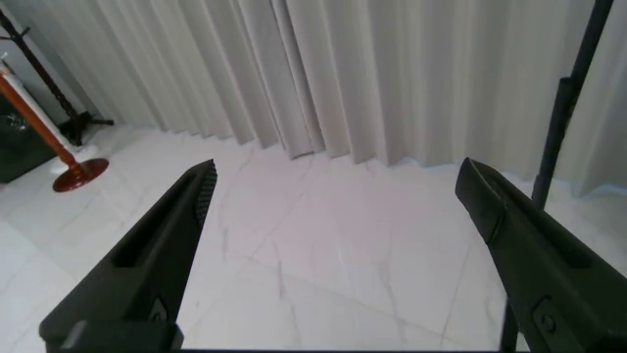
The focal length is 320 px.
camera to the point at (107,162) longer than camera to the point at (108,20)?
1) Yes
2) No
1) Yes
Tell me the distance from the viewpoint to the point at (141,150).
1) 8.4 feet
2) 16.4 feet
1) 8.4 feet
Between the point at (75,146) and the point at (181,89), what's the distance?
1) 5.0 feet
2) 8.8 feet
1) 5.0 feet
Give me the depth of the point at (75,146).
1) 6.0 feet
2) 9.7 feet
2) 9.7 feet
